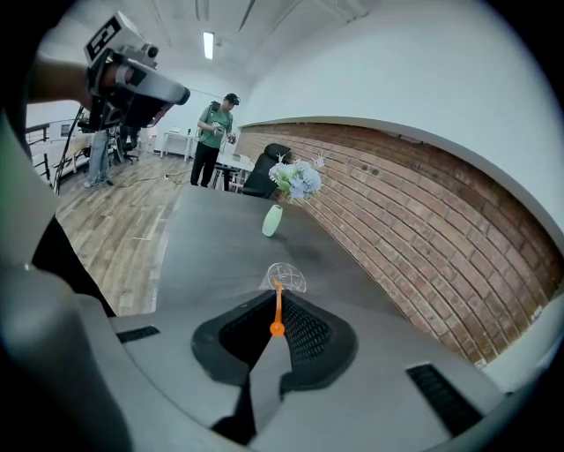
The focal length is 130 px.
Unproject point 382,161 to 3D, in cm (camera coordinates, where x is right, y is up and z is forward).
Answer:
(52.7, 33.3, 56.1)

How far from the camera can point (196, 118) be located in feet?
9.207

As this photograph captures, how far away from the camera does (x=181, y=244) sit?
316 mm

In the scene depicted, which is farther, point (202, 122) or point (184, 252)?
point (202, 122)

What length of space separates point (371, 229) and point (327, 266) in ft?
1.057

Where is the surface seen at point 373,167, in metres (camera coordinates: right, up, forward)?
(0.493, 0.312, 0.607)

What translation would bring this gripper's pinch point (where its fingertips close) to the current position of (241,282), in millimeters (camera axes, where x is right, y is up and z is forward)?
(-95, -92, 203)

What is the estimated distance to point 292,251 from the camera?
19.94 inches

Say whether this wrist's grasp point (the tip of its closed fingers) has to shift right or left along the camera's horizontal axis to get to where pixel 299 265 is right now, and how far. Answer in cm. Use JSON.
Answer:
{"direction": "right", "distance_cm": 6.7}

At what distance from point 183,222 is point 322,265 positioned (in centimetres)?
53.0

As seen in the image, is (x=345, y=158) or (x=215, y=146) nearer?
(x=345, y=158)

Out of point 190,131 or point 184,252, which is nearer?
point 184,252

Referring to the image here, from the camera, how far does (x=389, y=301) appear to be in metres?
0.449

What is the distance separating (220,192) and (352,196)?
2.447 feet

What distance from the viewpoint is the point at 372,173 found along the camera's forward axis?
0.612 m

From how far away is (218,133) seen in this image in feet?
5.172

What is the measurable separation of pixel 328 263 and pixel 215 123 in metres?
2.184

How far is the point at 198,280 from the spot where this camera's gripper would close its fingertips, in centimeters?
25.2

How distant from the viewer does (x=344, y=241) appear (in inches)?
28.87

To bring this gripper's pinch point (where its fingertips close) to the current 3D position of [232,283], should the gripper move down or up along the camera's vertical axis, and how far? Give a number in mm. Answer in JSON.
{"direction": "down", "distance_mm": 89}

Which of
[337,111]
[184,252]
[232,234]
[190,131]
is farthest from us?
[190,131]

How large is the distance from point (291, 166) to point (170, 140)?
186.79 inches

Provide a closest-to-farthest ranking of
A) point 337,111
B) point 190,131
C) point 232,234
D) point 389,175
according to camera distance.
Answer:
1. point 232,234
2. point 389,175
3. point 337,111
4. point 190,131

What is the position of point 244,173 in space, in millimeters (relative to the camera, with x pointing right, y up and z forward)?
(-492, 674, 1652)

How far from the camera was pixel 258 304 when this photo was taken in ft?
0.276

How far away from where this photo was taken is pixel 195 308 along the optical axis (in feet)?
0.689

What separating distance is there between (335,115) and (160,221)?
6.246ft
